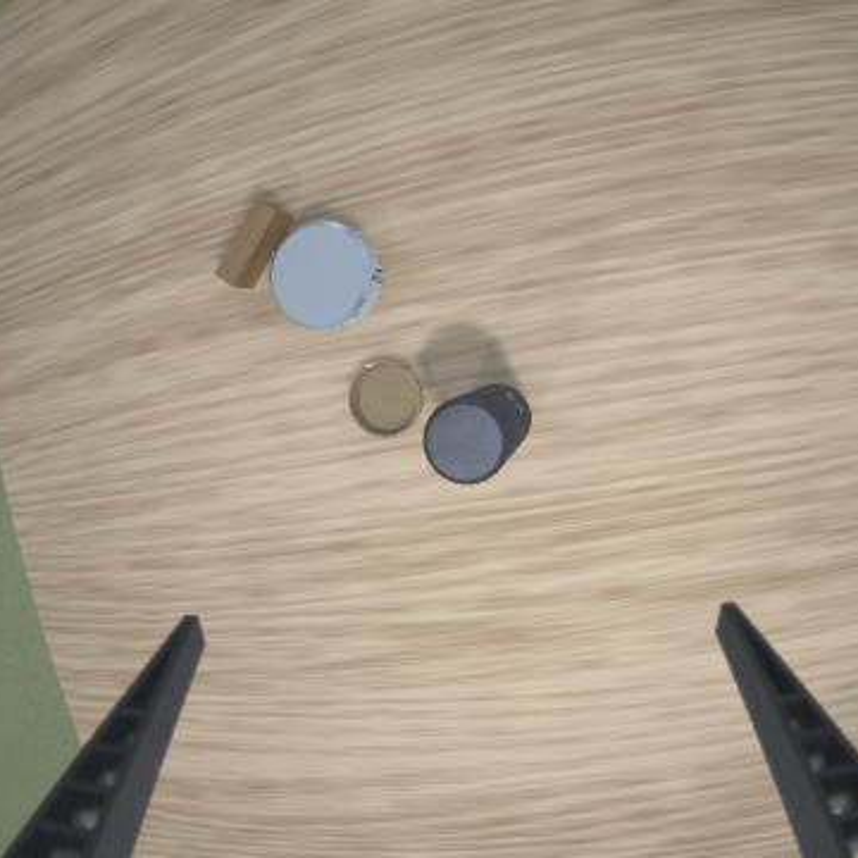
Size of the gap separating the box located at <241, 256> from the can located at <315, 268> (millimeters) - 14 millimeters
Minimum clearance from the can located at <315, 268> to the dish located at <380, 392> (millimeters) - 35 millimeters
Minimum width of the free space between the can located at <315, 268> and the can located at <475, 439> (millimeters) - 103 millimeters
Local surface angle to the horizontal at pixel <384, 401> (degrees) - 0 degrees
